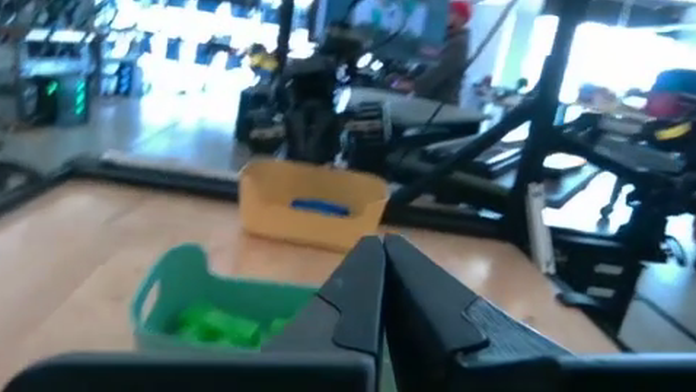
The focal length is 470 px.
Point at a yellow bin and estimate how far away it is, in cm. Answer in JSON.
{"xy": [280, 182], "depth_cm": 69.6}
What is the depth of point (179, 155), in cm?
370.0
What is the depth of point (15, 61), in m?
3.98
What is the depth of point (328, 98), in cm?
60.1
